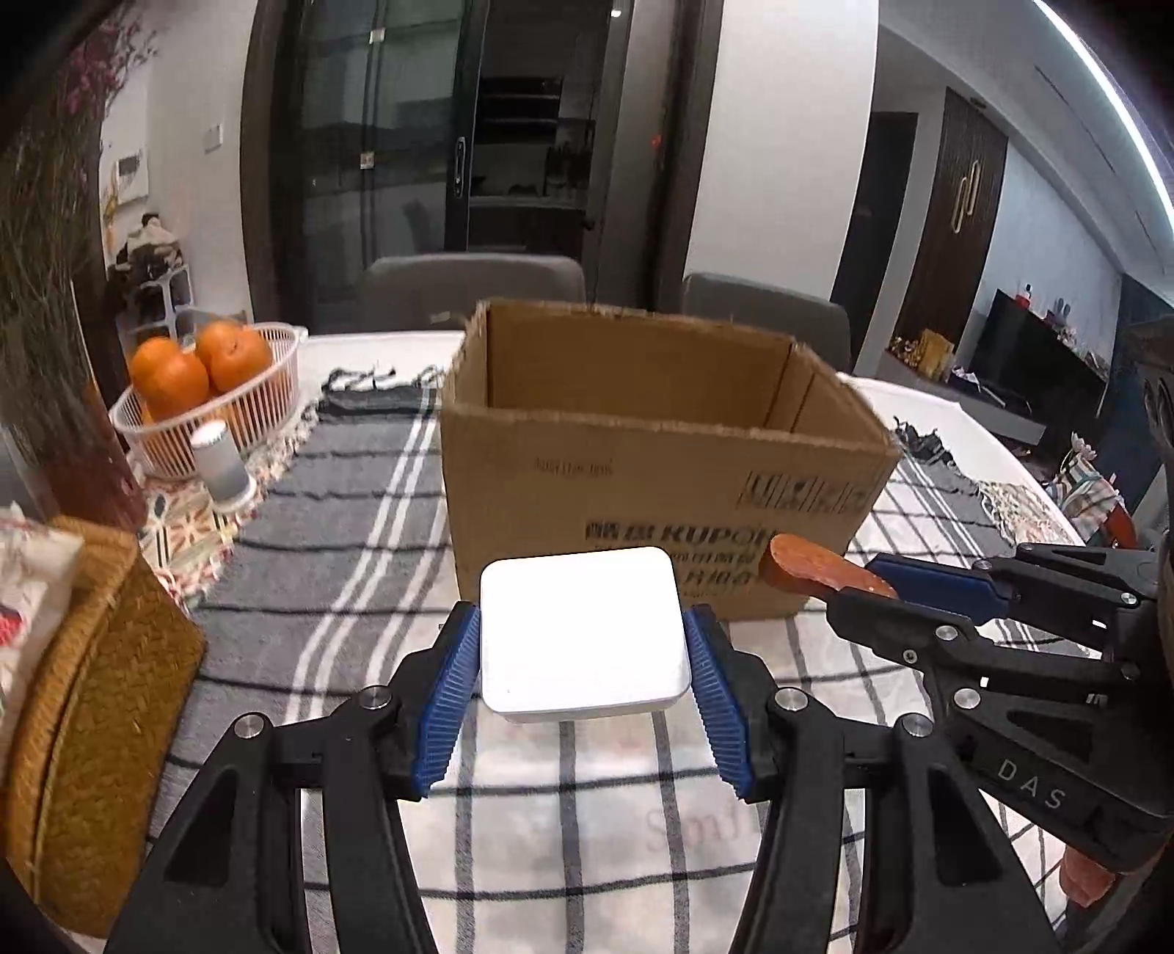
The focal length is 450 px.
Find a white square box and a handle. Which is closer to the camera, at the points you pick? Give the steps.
White square box: at (580, 634), depth ≈ 11.2 cm
Handle: at (458, 157), depth ≈ 109.9 cm
Depths: 11.2 < 109.9
Closer to the camera: white square box
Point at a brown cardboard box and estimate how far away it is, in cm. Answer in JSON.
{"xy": [593, 428], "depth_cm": 17.9}
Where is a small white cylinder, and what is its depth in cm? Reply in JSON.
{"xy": [221, 472], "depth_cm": 29.0}
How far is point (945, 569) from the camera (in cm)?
11.7
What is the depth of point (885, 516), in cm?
39.1
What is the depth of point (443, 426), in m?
0.18
